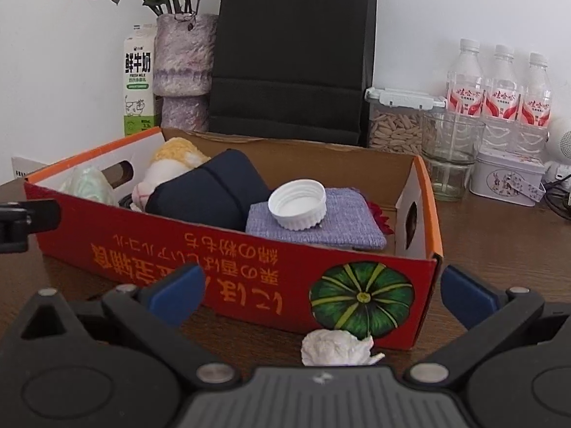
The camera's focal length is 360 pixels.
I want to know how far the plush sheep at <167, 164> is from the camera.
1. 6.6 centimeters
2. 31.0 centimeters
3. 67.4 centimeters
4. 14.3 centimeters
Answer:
2. 31.0 centimeters
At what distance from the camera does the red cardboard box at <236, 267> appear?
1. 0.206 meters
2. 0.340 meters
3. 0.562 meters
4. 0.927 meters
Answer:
1. 0.206 meters
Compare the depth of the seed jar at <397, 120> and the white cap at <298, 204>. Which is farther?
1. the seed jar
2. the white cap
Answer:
1. the seed jar
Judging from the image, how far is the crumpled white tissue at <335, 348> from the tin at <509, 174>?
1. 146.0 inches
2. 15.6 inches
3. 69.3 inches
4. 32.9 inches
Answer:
2. 15.6 inches
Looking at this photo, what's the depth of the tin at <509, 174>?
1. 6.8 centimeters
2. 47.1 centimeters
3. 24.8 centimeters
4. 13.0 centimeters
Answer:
2. 47.1 centimeters
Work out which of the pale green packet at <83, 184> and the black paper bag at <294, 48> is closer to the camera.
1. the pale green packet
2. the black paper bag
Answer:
1. the pale green packet
